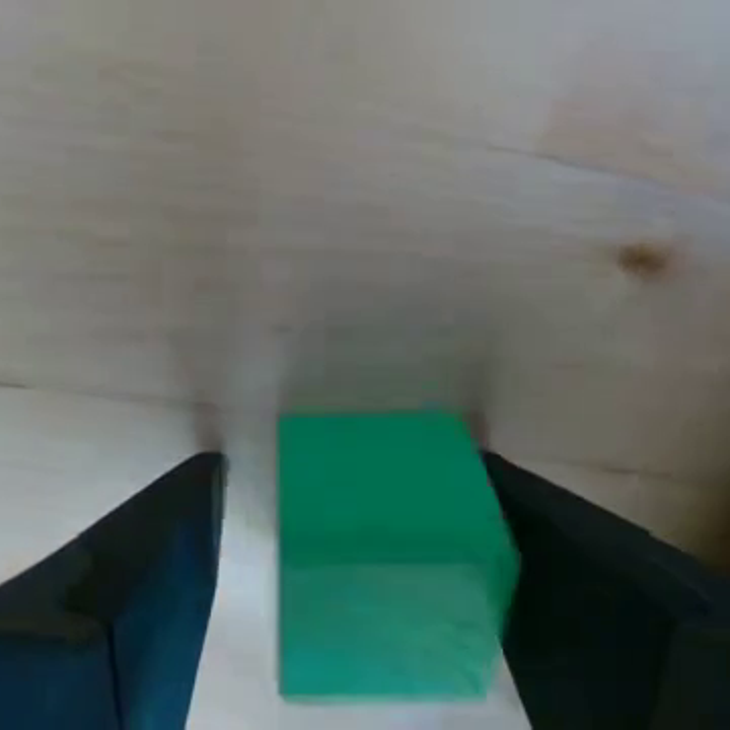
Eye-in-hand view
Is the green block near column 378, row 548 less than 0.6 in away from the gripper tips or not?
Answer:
nope
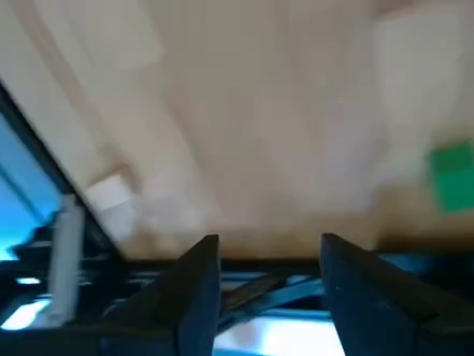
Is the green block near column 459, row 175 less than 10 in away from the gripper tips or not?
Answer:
yep
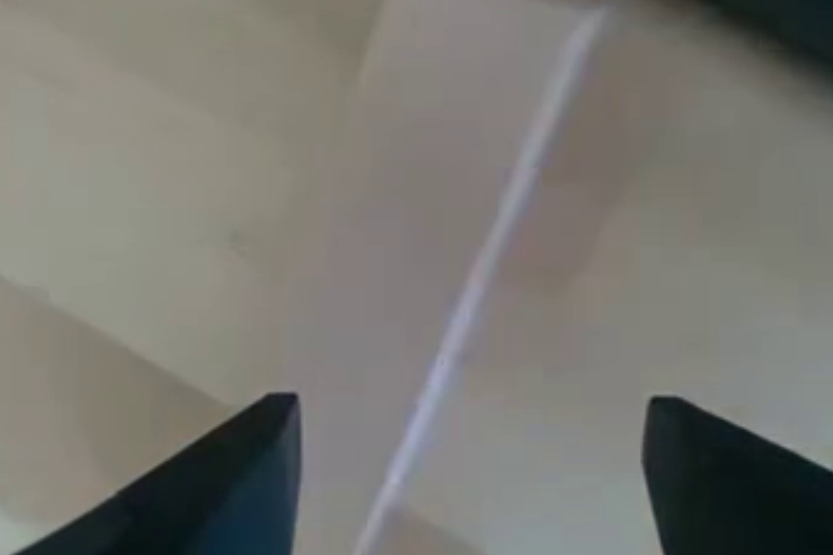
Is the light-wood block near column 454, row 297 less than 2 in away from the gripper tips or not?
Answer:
yep
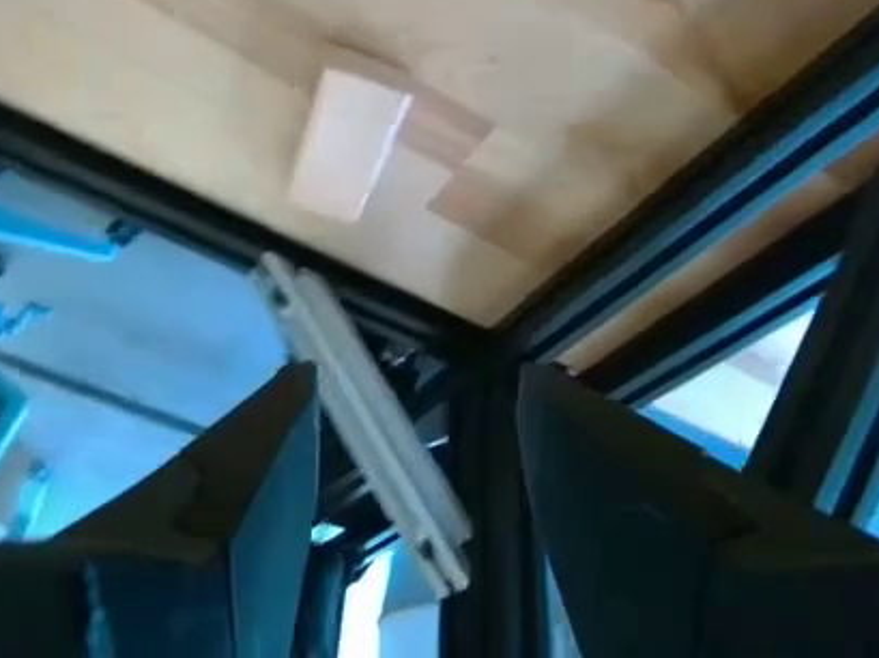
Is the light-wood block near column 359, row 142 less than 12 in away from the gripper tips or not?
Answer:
yep
